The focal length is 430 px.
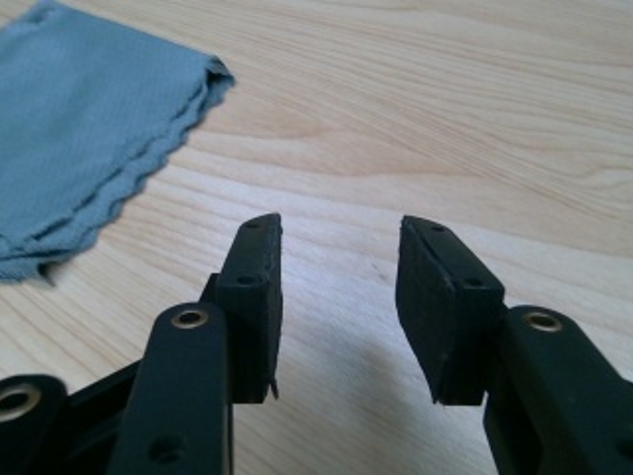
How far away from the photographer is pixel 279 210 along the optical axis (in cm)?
15.2

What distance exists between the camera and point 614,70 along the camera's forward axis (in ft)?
0.620

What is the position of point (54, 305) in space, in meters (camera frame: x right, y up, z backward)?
(-0.084, -0.022, -0.135)

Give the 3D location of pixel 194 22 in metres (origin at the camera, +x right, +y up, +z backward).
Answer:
(-0.063, 0.111, -0.219)

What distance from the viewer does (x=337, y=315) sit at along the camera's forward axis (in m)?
0.131

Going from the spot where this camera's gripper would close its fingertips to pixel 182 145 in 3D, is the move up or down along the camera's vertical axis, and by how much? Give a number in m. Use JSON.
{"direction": "up", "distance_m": 0.043}

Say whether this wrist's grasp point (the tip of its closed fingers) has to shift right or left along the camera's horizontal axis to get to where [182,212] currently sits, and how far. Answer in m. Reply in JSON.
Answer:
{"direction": "left", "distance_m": 0.054}

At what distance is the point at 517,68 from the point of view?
0.191 metres

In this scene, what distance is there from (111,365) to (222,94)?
120mm

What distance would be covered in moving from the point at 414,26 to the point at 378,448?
18.9 centimetres

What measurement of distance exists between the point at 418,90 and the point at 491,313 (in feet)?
0.457

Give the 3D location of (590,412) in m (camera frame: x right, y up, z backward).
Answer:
(0.032, -0.020, -0.051)

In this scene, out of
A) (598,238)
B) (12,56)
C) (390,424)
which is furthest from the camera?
(12,56)

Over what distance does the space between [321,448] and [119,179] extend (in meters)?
0.120

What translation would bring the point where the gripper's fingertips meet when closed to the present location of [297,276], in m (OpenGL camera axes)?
(-0.012, -0.006, -0.026)

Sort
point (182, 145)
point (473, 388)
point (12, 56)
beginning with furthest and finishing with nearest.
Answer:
point (12, 56) → point (182, 145) → point (473, 388)

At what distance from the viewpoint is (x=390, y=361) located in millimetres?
123

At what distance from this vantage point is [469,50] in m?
0.199

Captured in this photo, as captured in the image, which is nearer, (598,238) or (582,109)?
(598,238)

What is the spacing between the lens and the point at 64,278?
0.460 ft

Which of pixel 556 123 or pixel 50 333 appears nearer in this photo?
pixel 50 333

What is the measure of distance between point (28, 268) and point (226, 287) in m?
0.109

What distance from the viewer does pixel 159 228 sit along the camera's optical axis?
15.0 cm

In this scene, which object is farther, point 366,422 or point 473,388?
point 366,422

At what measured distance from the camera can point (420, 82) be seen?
188mm

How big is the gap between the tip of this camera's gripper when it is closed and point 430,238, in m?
0.033

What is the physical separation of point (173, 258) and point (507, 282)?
10.8 centimetres
